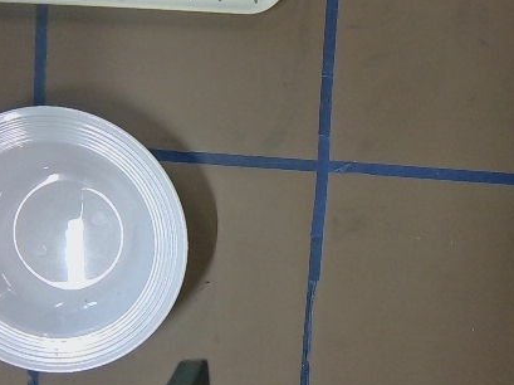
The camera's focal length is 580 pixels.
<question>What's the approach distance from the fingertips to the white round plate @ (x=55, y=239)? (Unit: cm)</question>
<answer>34.2</answer>
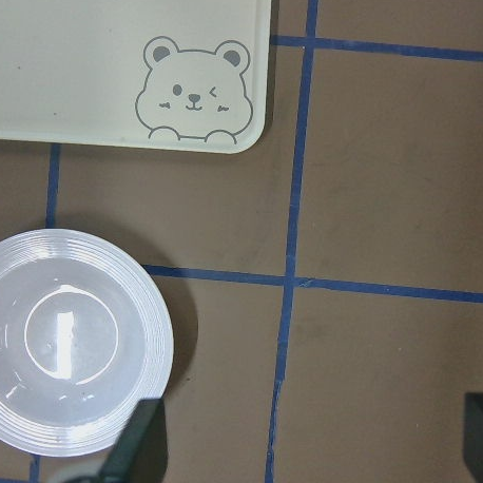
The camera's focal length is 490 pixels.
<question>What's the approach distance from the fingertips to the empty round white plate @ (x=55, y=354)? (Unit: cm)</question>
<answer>32.8</answer>
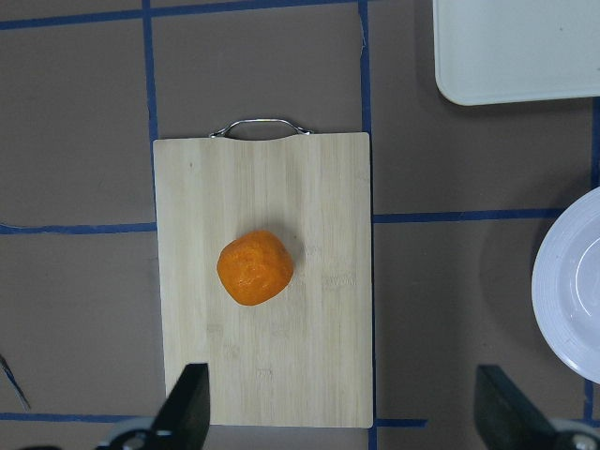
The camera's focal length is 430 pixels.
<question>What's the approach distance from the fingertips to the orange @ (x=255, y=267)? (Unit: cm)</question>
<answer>26.2</answer>
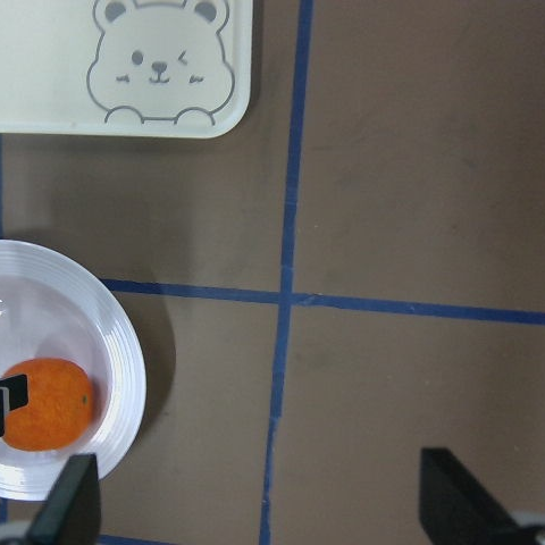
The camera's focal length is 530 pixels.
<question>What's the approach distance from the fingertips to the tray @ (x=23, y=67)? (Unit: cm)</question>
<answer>28.1</answer>
